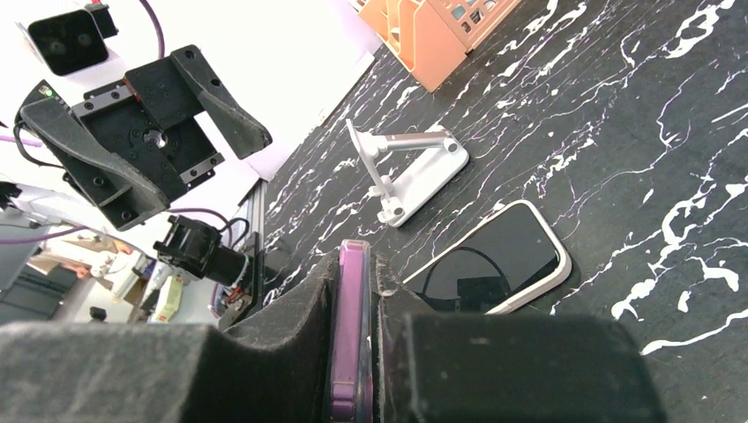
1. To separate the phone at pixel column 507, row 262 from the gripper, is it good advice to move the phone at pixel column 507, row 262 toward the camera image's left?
No.
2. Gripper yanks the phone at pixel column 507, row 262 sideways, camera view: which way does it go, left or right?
Left.
